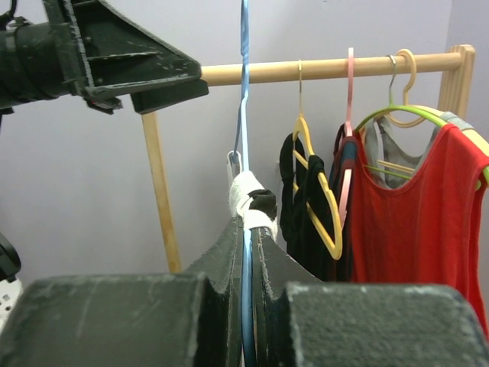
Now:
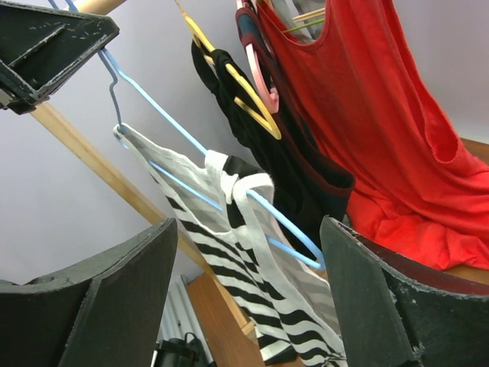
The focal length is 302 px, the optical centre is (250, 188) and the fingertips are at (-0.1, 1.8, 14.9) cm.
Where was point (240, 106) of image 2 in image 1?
[307, 209]
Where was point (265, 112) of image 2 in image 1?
[338, 231]
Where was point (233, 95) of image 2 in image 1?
[308, 197]
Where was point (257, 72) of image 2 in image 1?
[346, 195]
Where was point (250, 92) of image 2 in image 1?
[334, 207]
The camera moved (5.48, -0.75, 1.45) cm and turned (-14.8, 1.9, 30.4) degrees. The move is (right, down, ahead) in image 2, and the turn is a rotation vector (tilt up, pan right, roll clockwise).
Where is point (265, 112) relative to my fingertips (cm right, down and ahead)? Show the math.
Same point in image 1: (338, 231)
Lens distortion: small
Without the rotation = (338, 231) rotated by (14.8, -1.9, -30.4) degrees = (318, 108)
Parallax in x = 318 - 265 = 53 px
Pixels from centre = 318 - 250 = 68 px
Depth = (focal length * move right - pixels from centre * move ahead) / parallax = (302 * 5.48 - 68 * 1.45) / 53 = (1654.96 - 98.6) / 53 = 1556.36 / 53 = 29.4 cm
Right of the camera = (x - centre x) * depth / focal length = (265 - 250) * 29.4 / 302 = 1.5 cm
Down from the camera = (y - centre y) * depth / focal length = (112 - 188) * 29.4 / 302 = -7.4 cm
Offset = (right, down, depth) - fingertips = (1.5, -7.4, 29.4) - (-0.1, 1.8, 14.9) = (1.6, -9.2, 14.5) cm
Would the fingertips close on that exact spot? no
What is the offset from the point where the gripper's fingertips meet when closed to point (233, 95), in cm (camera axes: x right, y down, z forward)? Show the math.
Same point in image 1: (308, 197)
Lens distortion: small
Without the rotation = (308, 197) rotated by (14.8, -1.9, -30.4) degrees = (276, 92)
Parallax in x = 276 - 233 = 43 px
Pixels from centre = 276 - 250 = 26 px
Depth = (focal length * move right - pixels from centre * move ahead) / parallax = (302 * 5.48 - 26 * 1.45) / 43 = (1654.96 - 37.7) / 43 = 1617.26 / 43 = 37.6 cm
Right of the camera = (x - centre x) * depth / focal length = (233 - 250) * 37.6 / 302 = -2.1 cm
Down from the camera = (y - centre y) * depth / focal length = (95 - 188) * 37.6 / 302 = -11.6 cm
Offset = (right, down, depth) - fingertips = (-2.1, -11.6, 37.6) - (-0.1, 1.8, 14.9) = (-2.0, -13.4, 22.7) cm
Would the fingertips close on that exact spot? no
